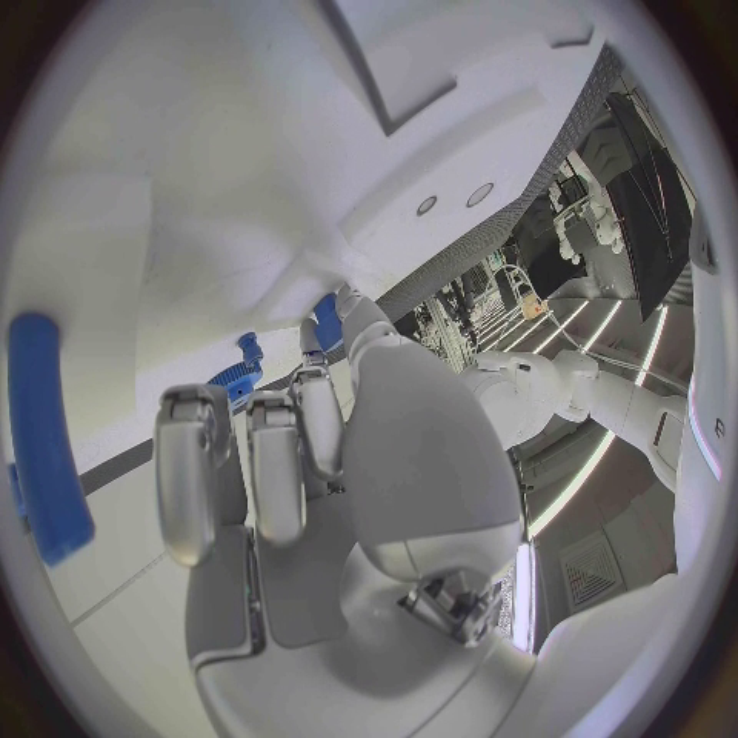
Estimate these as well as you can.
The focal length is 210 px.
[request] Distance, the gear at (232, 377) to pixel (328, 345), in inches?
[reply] They're about 3.2 in apart.
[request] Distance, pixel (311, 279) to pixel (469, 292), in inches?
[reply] They're about 27.7 in apart.
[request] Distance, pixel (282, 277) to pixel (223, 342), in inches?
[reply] They're about 2.0 in apart.
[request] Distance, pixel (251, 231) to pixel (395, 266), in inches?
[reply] They're about 5.0 in apart.
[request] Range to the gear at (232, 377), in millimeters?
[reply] 147 mm from the camera.
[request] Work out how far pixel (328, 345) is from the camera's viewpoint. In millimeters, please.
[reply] 136 mm, roughly.
